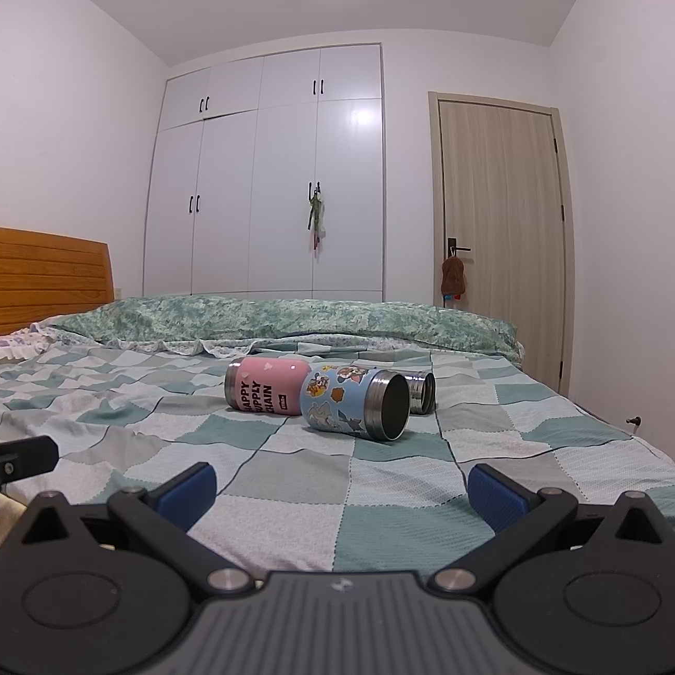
Is the blue cartoon cup near x=347, y=399 more than 20 centimeters in width?
nope

Move the wooden headboard near x=21, y=284, not the camera: which way, horizontally, gets it centred in the image?
right

Can you tell whether the wooden headboard near x=21, y=284 is farther from the camera or closer to it than the white wardrobe near x=252, y=132?
closer

If the blue cartoon cup near x=347, y=399 stays put, does the wooden headboard near x=21, y=284 need a nudge closer to the camera or farther from the camera to meet it?
closer

which direction does the wooden headboard near x=21, y=284 need to be dragged to reach the white wardrobe near x=252, y=132, right or left?
right

